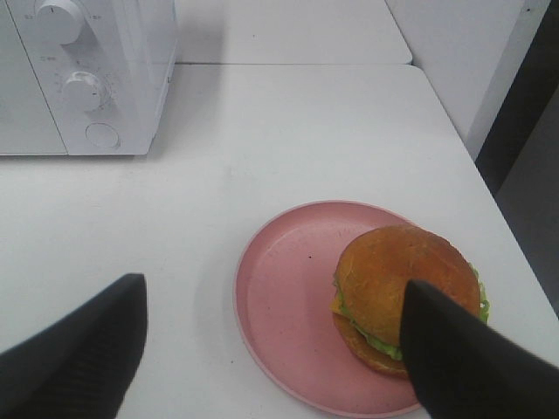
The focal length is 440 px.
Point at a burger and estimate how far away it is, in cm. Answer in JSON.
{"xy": [387, 257], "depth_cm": 31.3}
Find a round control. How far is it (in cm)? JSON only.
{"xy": [101, 134], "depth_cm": 49.9}
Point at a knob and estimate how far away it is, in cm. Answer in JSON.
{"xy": [61, 21], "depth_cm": 38.9}
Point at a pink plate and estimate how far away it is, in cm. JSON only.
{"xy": [284, 288], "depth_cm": 40.2}
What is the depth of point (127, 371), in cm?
10.3
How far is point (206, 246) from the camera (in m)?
0.445
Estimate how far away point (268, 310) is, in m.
0.386
